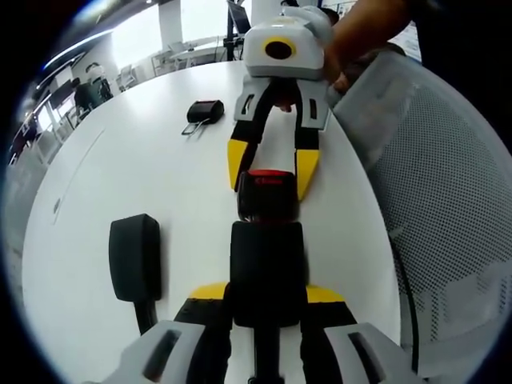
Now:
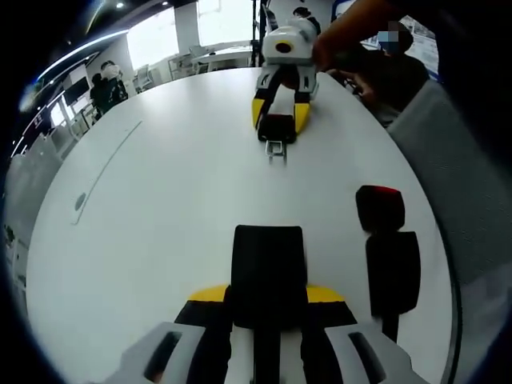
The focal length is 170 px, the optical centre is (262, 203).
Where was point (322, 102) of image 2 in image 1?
hidden
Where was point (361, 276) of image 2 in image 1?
hidden
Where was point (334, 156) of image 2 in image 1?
hidden
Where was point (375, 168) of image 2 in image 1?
hidden
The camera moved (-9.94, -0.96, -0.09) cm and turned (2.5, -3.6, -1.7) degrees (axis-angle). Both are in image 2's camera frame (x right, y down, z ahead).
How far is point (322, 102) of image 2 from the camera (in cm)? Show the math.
Match in image 1: hidden, so can't triangulate
Depth by eye ≈ 30.7 cm
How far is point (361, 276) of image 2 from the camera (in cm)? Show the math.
Match in image 1: hidden, so can't triangulate
Depth by eye ≈ 12.5 cm
